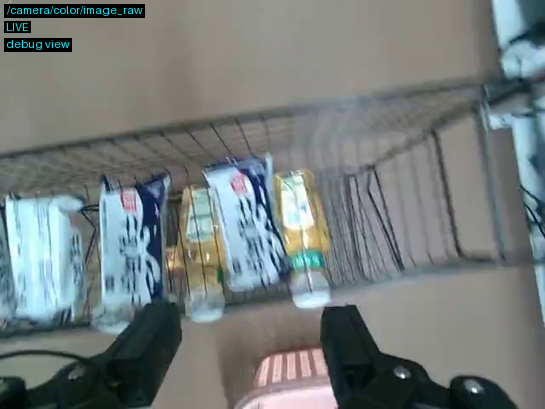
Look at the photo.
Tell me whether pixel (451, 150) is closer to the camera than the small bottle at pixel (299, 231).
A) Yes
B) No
B
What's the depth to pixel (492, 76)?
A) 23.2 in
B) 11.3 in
A
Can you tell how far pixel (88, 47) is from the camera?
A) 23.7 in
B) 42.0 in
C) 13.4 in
A
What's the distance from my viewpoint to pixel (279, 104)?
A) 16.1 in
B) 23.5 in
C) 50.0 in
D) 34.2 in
B
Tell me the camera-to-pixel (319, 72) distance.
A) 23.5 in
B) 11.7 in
A
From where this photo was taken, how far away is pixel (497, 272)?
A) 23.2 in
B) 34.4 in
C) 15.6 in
A
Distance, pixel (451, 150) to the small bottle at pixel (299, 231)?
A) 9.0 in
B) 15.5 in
B
